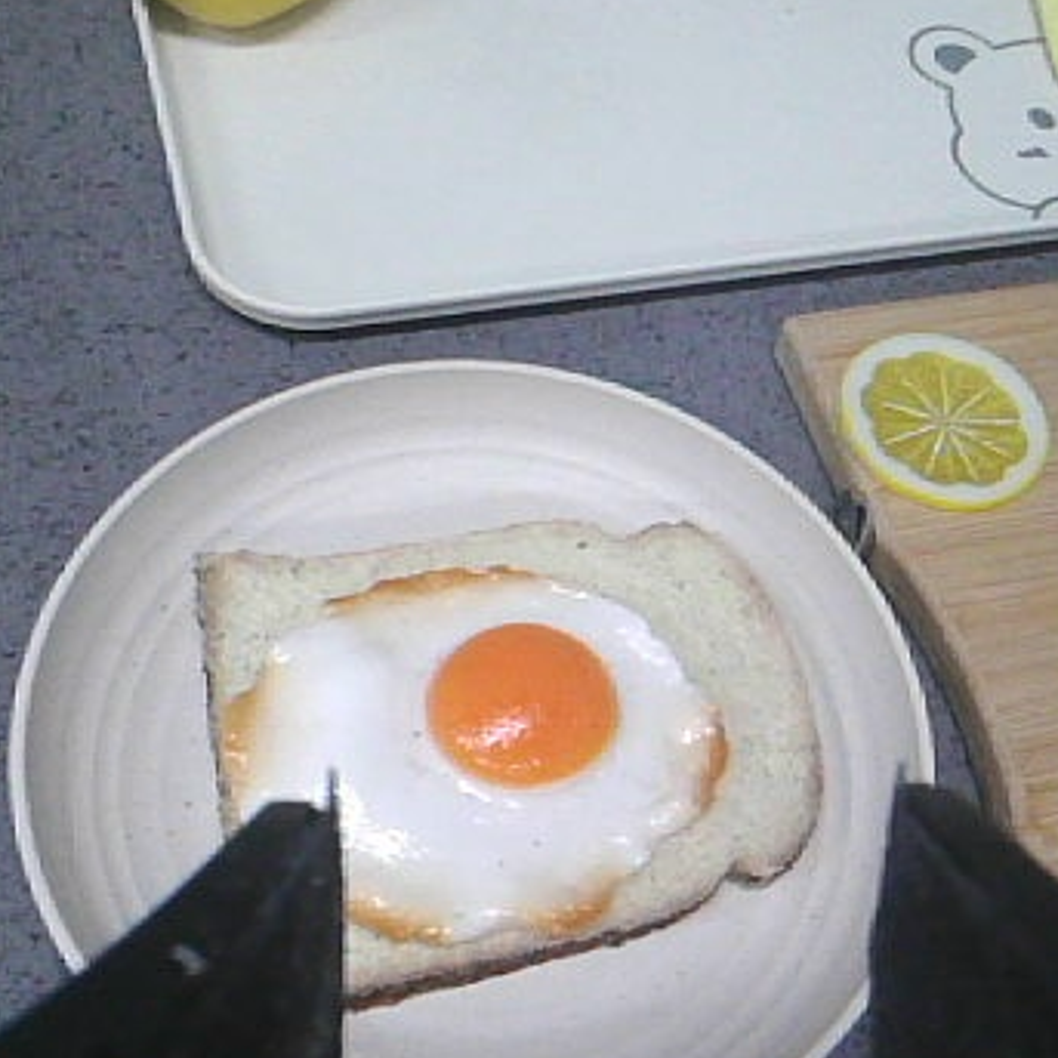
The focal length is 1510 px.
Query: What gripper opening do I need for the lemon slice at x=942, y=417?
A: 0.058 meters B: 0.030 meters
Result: A
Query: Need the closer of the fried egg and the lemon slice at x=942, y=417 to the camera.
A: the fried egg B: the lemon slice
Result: A
